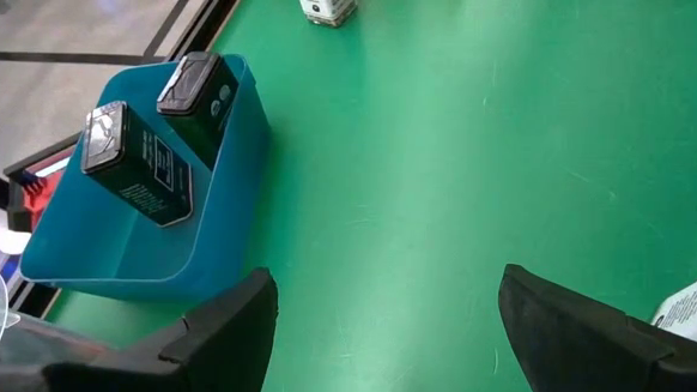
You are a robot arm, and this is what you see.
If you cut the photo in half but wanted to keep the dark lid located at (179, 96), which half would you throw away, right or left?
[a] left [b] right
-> [b]
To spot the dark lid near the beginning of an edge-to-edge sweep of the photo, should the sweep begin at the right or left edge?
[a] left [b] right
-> [a]
